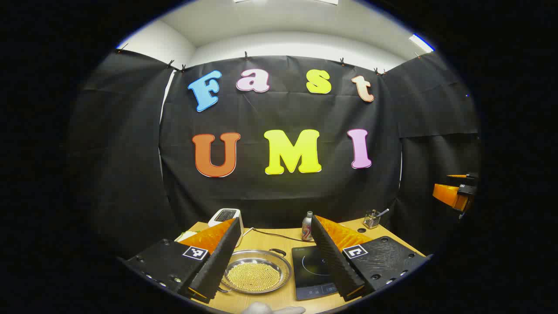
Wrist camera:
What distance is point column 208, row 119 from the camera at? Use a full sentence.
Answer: Along the camera's viewing axis, point column 208, row 119 is 0.741 m out.
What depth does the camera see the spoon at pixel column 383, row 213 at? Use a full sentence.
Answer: From the viewpoint of this photo, the spoon at pixel column 383, row 213 is 0.515 m away.
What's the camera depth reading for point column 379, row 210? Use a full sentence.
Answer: Looking through the camera, point column 379, row 210 is about 0.716 m away.
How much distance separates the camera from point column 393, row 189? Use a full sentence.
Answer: In camera coordinates, point column 393, row 189 has a depth of 0.696 m.
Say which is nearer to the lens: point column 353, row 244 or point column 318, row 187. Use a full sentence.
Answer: Between point column 318, row 187 and point column 353, row 244, the nearer to the camera turns out to be point column 353, row 244.
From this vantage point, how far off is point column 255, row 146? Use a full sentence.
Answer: The camera is separated from point column 255, row 146 by 0.757 m.
